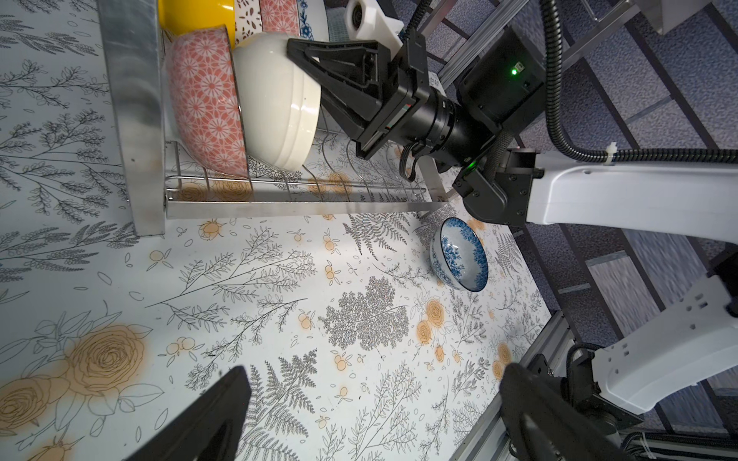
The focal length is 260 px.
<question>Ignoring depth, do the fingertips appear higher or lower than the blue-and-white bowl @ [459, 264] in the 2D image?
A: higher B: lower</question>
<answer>B</answer>
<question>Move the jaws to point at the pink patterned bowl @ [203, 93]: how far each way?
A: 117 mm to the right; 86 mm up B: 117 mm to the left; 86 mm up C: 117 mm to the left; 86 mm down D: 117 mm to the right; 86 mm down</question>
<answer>B</answer>
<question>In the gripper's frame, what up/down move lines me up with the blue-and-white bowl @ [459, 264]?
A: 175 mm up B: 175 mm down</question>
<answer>B</answer>
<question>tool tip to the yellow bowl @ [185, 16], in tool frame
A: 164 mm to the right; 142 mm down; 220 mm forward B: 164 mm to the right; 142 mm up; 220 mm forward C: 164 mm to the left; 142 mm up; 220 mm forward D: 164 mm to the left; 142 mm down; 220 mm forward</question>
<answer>C</answer>
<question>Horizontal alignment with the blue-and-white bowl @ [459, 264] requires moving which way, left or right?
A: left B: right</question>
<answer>B</answer>
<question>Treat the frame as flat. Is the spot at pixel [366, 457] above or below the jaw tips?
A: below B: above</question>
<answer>A</answer>
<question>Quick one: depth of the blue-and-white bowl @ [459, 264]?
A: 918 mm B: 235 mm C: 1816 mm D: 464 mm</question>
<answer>D</answer>
